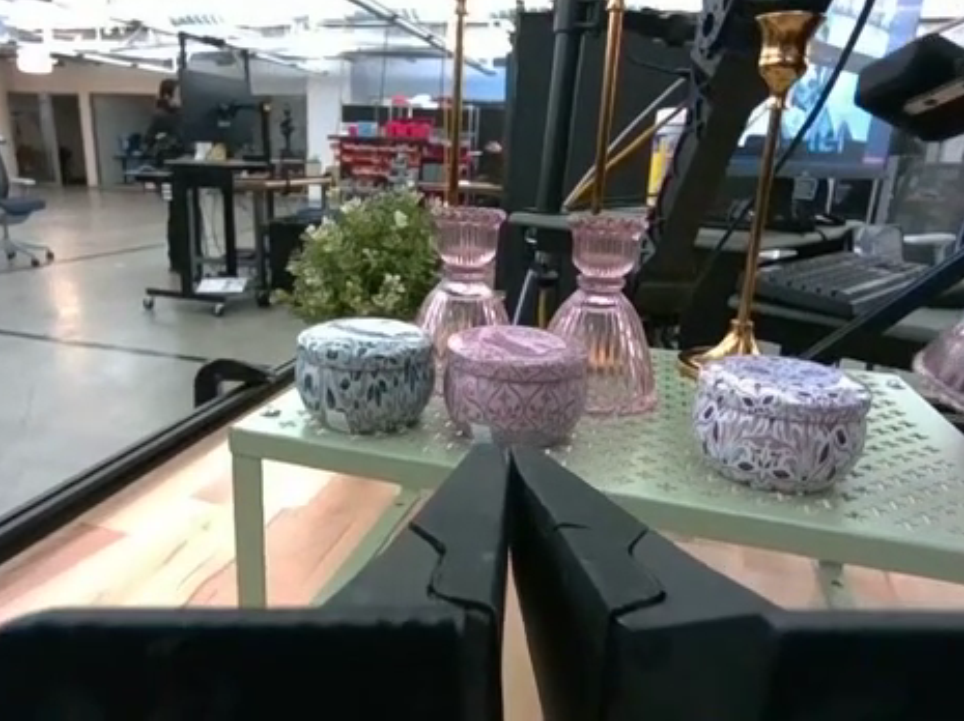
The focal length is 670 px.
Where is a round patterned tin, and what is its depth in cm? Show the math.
Location: (365, 371)
Opposite edges: (297, 375), (434, 375)
Apparent span = 434 − 297 = 137 px
Physical span ≈ 6.6 cm
Distance from the camera = focal length × physical span / apparent span = 670 × 6.6 / 137 = 32.3 cm
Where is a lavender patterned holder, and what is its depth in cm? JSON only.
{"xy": [780, 407], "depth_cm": 27.0}
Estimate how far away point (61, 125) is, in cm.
443.2
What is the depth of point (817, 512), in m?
0.271
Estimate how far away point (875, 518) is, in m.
0.267
